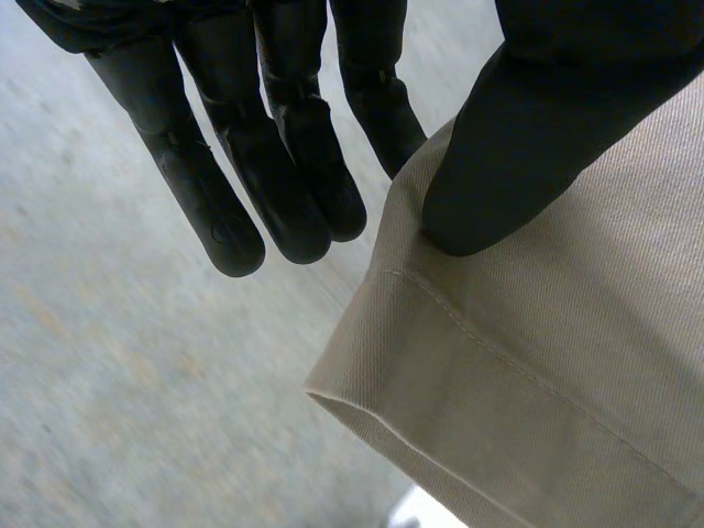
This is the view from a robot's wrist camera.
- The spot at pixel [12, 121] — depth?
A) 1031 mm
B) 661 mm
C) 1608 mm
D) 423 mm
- B
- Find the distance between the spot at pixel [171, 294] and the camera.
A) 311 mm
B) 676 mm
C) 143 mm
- B
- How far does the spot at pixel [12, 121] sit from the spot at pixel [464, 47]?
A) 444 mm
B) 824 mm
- B
